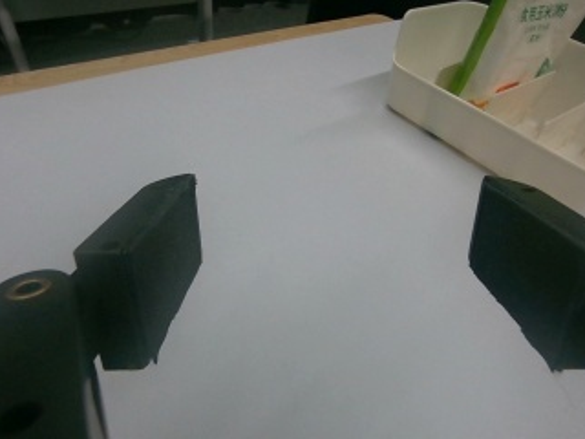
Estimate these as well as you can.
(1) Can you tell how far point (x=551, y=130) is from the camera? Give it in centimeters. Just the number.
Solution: 33.2
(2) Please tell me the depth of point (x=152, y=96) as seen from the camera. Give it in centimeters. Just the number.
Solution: 38.2
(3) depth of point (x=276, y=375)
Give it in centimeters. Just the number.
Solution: 20.3
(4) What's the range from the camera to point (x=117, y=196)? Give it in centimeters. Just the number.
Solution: 28.1
